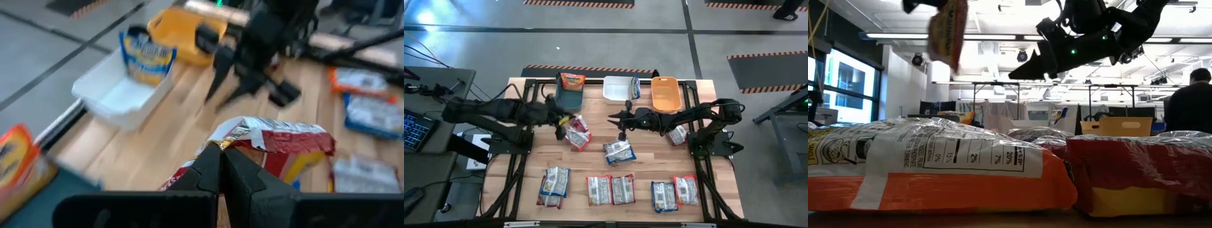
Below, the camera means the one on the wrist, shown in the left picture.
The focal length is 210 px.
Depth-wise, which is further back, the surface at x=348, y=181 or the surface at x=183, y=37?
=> The surface at x=183, y=37
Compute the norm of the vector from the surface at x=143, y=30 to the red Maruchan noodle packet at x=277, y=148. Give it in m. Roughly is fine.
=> 0.61m
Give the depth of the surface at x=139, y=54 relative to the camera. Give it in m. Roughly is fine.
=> 0.47m
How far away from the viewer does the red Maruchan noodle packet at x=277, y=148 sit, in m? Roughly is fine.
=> 0.12m
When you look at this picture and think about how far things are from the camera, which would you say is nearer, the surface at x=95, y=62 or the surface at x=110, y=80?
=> The surface at x=110, y=80
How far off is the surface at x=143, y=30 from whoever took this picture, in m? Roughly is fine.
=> 0.61m
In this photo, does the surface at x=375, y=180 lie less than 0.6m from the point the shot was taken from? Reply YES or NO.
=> YES
